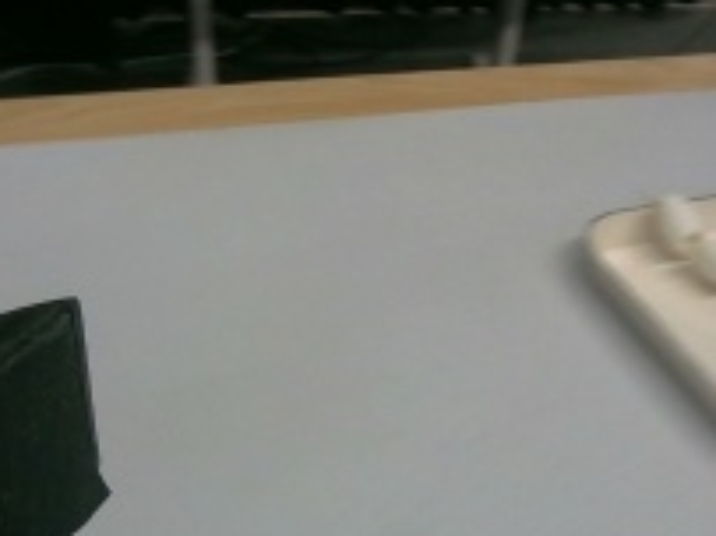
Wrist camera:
Prompt: Estimate the distance from the camera to pixel (x=146, y=26). Give it in centimeters.
Response: 182.6

Prompt: Straight-line distance, pixel (x=421, y=262) to pixel (x=573, y=312)? Give it in centimeters.
Response: 6.9

Prompt: Pixel (x=671, y=523) from pixel (x=142, y=534), distance? Give it in centimeters.
Response: 16.6

Prompt: Please report the distance between the lens and pixel (x=421, y=262). Give it in centimeters.
Response: 34.0

Prompt: I'd like to know which is nearer the camera: pixel (x=488, y=223) or pixel (x=142, y=534).
Response: pixel (x=142, y=534)

